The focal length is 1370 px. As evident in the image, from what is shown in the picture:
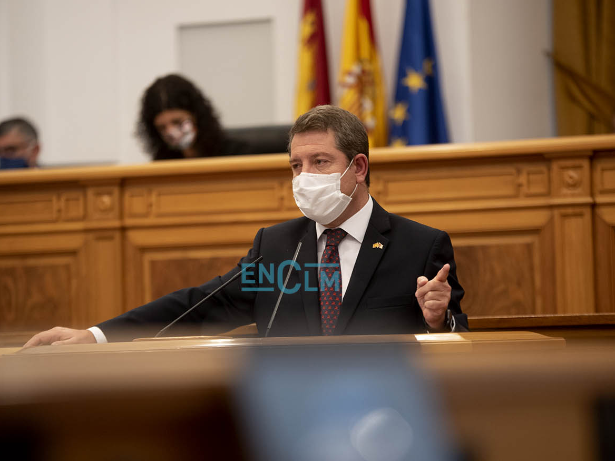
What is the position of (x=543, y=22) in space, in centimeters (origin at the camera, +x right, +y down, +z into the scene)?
(179, -157, 1041)

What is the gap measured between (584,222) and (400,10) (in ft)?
17.8

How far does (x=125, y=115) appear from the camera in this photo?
11.7 meters

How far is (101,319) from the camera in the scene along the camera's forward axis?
623cm

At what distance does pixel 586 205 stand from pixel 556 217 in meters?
0.13

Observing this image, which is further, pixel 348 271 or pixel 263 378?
pixel 348 271

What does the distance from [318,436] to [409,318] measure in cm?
205

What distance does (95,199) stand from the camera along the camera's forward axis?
6.45 meters

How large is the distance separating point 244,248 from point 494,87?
4553 mm

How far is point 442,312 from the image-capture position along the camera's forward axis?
3.08m

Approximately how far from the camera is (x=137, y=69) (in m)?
11.7

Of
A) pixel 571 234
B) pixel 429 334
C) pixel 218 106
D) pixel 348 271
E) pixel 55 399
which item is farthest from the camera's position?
pixel 218 106

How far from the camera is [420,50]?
998 cm

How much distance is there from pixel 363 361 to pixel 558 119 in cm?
890

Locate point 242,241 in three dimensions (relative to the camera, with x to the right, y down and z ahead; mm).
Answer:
(-297, 50, 6219)

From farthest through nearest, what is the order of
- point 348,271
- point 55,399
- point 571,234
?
1. point 571,234
2. point 348,271
3. point 55,399

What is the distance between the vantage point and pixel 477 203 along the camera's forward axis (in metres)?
5.95

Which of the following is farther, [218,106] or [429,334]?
[218,106]

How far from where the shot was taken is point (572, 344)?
180 cm

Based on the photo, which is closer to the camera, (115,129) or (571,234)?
(571,234)

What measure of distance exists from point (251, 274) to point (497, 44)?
22.7 ft

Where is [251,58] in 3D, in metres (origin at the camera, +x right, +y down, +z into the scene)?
(-0.47, -1.45, 11.54)

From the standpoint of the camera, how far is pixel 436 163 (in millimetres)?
6086
